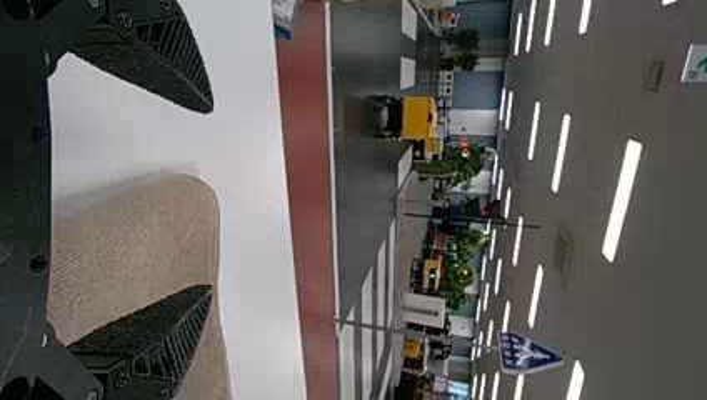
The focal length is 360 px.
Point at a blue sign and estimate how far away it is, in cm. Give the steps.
Position in the image: (529, 357)
Edge pixels: (499, 353), (557, 353)
Apparent size = 557 − 499 = 58 px
Real size ≈ 47.4 cm
Depth = focal length × real size ÷ apparent size = 360 × 47.4 ÷ 58 = 294.2 cm
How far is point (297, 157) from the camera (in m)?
2.641
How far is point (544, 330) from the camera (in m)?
5.911
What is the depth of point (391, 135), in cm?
491.1
